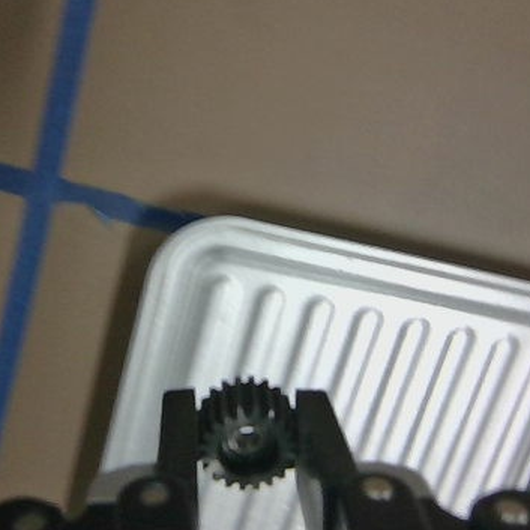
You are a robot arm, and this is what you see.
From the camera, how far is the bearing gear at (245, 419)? Seen from the camera, the bearing gear at (245, 419) lies at a depth of 0.143 m.
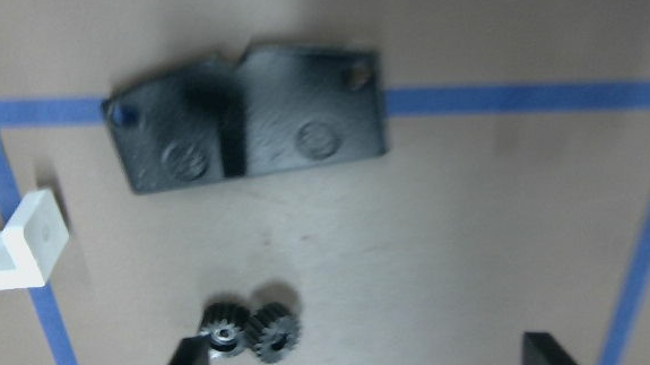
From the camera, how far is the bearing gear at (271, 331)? Seen from the camera, the bearing gear at (271, 331) lies at a depth of 0.207 m.
